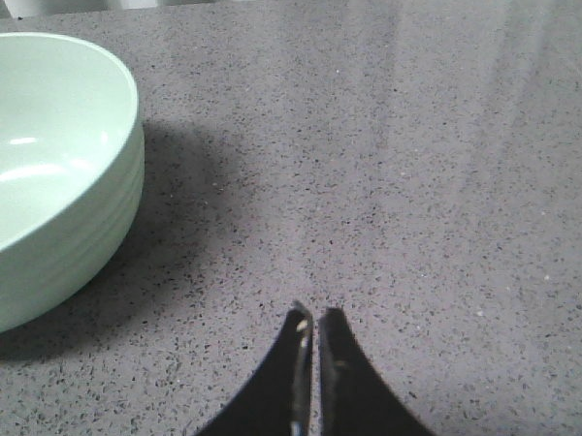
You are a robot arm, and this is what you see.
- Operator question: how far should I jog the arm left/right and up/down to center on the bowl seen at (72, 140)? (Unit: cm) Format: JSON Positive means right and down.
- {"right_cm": -16.5, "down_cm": -0.1}
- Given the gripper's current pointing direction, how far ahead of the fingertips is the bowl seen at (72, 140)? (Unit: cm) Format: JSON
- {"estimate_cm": 23.3}
